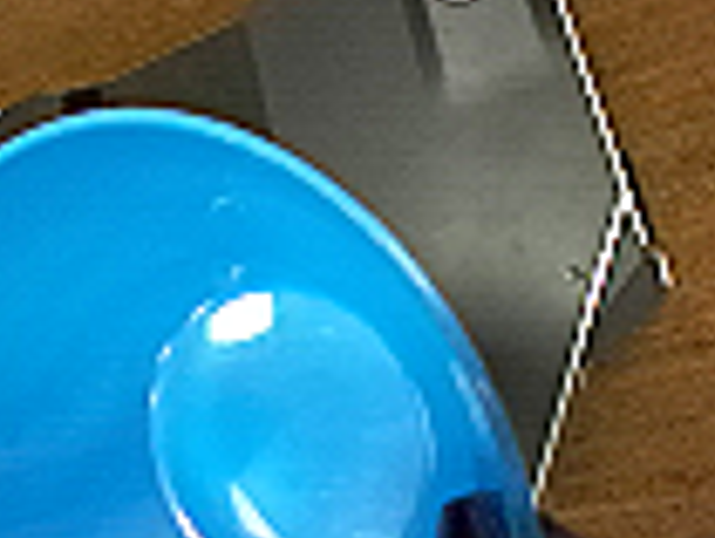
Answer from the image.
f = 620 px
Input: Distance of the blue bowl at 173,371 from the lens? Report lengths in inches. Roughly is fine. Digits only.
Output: 8
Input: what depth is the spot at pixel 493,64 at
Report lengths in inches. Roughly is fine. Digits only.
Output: 16
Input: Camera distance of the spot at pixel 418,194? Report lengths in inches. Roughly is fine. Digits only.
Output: 17
